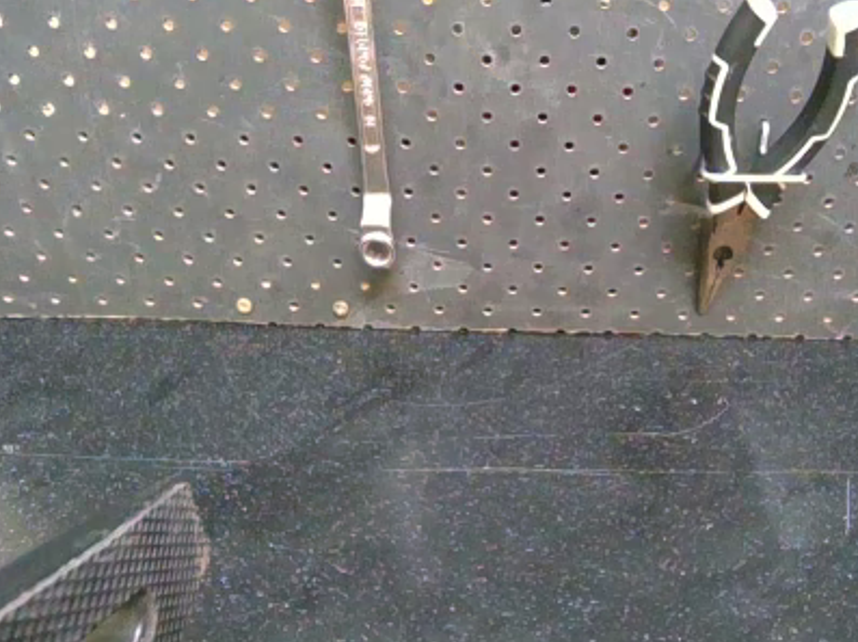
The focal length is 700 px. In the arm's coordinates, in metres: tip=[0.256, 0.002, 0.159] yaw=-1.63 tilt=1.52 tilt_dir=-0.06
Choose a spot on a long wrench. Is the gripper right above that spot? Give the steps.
Long wrench: at (379, 228)
Going straight down, the gripper lands: below the picture
Offset right in the picture ≈ -0.080 m
Offset up in the picture ≈ 0.229 m
Picture right, in the arm's axes = (cos(yaw), sin(yaw)) = (cos(-1.63), sin(-1.63)) = (-0.059, -0.998)
Picture up, in the arm's axes = (-sin(yaw), cos(yaw)) = (0.998, -0.059)
Move = offset right × picture right + offset up × picture up = -0.080 × (-0.059, -0.998) + 0.229 × (0.998, -0.059) = (0.233, 0.066) m
New position = tip + move = (0.256, 0.002) + (0.233, 0.066) = (0.489, 0.068) m
Distance to move = √(0.233² + 0.066²) = 0.242 m
Lined up (within 0.02 m)? 0.242 ≥ 0.02, so no
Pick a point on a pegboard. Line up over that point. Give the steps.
Pegboard: at (100, 154)
Going straight down, the gripper lands: below the picture
Offset right in the picture ≈ -0.218 m
Offset up in the picture ≈ 0.238 m
Picture right, in the arm's axes = (cos(yaw), sin(yaw)) = (cos(-1.63), sin(-1.63)) = (-0.059, -0.998)
Picture up, in the arm's axes = (-sin(yaw), cos(yaw)) = (0.998, -0.059)
Move = offset right × picture right + offset up × picture up = -0.218 × (-0.059, -0.998) + 0.238 × (0.998, -0.059) = (0.250, 0.204) m
New position = tip + move = (0.256, 0.002) + (0.250, 0.204) = (0.506, 0.206) m
Distance to move = √(0.250² + 0.204²) = 0.323 m
Already lined up (within 0.02 m)? 0.323 ≥ 0.02, so no
